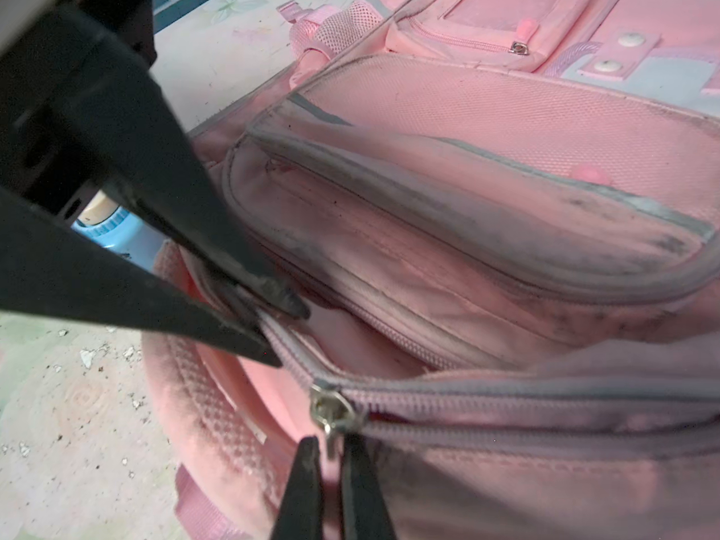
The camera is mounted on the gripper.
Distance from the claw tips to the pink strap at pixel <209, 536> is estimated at 12 centimetres.
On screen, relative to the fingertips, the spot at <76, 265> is higher.
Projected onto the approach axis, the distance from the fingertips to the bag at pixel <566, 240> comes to 6 centimetres.
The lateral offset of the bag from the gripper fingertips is 9 centimetres to the right.
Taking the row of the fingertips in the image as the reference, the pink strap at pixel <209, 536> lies below it.
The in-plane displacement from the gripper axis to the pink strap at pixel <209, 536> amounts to 5 centimetres to the left and 11 centimetres down.
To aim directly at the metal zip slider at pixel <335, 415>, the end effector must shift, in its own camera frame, up.
